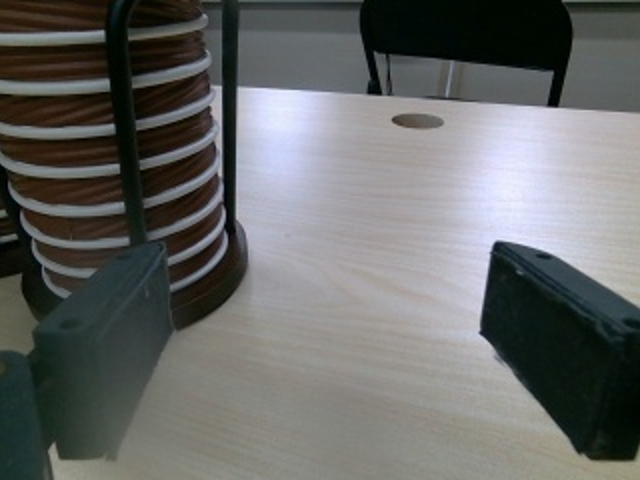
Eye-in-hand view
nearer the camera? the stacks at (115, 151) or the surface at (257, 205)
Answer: stacks at (115, 151)
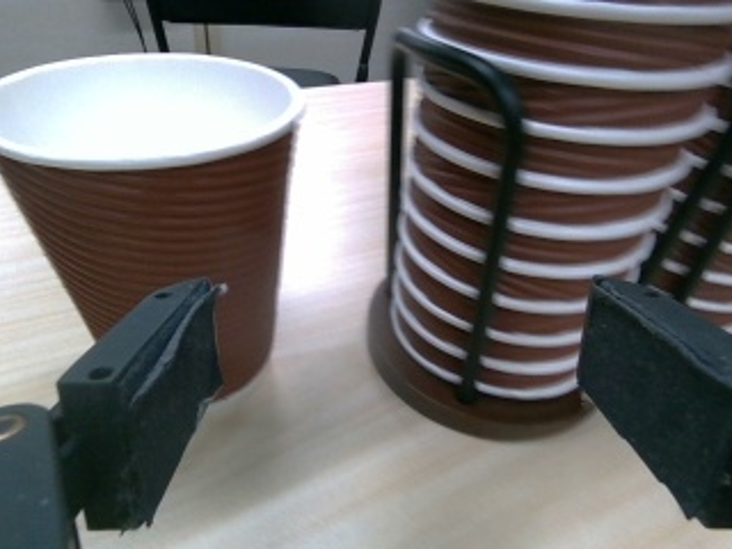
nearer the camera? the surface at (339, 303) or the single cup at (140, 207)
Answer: single cup at (140, 207)
